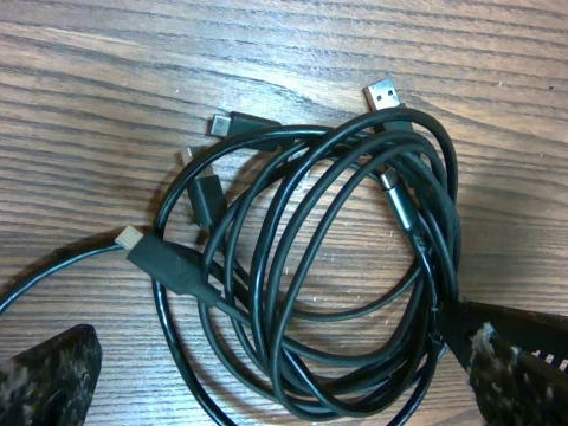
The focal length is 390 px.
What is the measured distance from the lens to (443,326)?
0.596 ft

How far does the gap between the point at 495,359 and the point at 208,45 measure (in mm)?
140

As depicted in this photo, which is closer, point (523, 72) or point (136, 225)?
point (136, 225)

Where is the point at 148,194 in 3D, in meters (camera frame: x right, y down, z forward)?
(-0.053, -0.007, 0.152)

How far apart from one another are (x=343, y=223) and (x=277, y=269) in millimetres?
49

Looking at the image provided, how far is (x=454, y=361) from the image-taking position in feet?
0.678

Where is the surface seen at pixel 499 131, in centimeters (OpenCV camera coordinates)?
(10.9, -4.1, 19.1)

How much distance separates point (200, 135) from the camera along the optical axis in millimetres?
153

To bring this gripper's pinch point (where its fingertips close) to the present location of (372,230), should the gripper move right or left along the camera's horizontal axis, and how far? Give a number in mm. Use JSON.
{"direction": "right", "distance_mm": 41}

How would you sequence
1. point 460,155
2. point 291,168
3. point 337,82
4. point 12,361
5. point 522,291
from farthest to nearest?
point 522,291 > point 460,155 > point 337,82 > point 291,168 > point 12,361

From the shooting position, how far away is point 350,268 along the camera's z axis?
0.592ft

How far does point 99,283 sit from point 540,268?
0.226m

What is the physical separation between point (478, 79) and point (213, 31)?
4.98 inches

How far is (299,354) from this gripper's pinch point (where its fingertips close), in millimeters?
78

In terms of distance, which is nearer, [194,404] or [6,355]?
[6,355]

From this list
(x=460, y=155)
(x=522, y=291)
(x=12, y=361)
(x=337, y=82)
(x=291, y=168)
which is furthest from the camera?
(x=522, y=291)

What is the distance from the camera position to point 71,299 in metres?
0.150

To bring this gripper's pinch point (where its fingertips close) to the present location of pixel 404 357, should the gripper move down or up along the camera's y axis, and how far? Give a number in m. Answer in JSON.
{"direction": "down", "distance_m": 0.039}

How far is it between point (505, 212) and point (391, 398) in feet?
0.369

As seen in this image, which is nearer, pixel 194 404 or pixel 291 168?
pixel 291 168

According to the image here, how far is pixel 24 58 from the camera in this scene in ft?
0.440

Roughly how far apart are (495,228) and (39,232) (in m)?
0.210

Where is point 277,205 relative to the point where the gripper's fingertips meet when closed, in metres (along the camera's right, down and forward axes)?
(-0.003, -0.037, 0.043)

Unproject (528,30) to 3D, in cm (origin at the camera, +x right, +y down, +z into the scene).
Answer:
(12.2, -9.1, 18.7)

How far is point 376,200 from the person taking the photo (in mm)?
179

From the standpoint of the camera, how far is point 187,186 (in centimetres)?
14.9

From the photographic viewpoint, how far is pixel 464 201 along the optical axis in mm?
192
